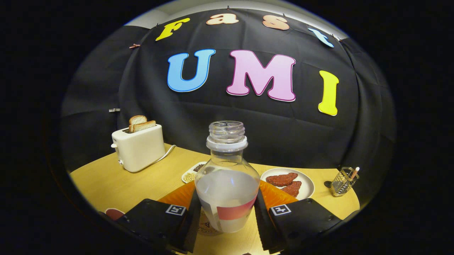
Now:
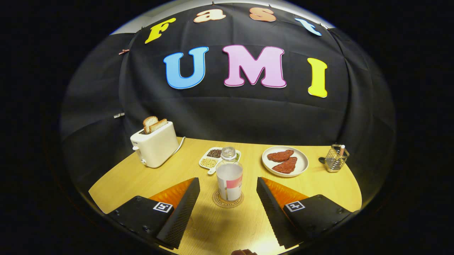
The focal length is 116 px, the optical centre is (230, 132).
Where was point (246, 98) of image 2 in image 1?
[249, 110]
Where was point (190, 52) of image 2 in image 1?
[196, 54]
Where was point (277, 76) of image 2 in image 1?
[286, 88]
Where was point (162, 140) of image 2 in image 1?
[146, 143]
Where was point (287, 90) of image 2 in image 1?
[295, 105]
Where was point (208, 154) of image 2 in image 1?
[195, 169]
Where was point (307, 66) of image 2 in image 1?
[318, 79]
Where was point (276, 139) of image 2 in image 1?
[277, 159]
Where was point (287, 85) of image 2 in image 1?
[296, 99]
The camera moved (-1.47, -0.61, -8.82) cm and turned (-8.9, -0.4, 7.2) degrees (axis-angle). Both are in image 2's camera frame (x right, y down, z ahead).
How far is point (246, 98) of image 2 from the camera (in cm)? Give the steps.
In image 1: (249, 110)
Lens distortion: too large to triangulate
Estimated depth ≈ 61.0 cm
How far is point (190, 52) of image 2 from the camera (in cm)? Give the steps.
In image 1: (196, 54)
Lens distortion: too large to triangulate
Estimated depth ≈ 51.8 cm
